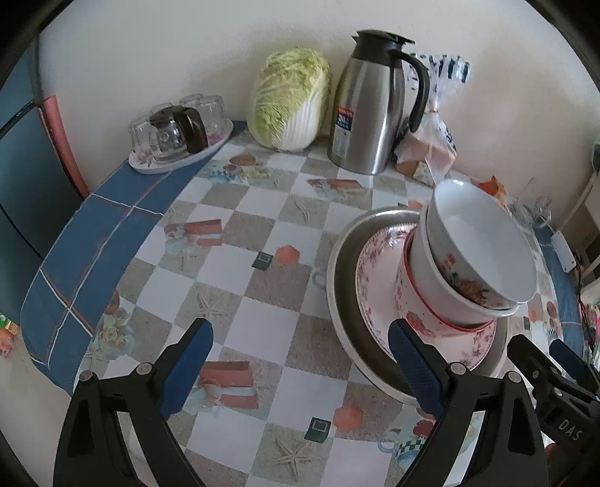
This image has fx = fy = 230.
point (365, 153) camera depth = 37 cm.
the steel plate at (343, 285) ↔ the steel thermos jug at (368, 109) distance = 30 cm.
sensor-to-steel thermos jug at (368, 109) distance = 31 cm.
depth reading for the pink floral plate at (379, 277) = 23 cm.
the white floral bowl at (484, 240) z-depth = 15 cm.
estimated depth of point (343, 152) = 39 cm.
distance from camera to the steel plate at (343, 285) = 20 cm.
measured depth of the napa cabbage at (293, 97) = 31 cm.
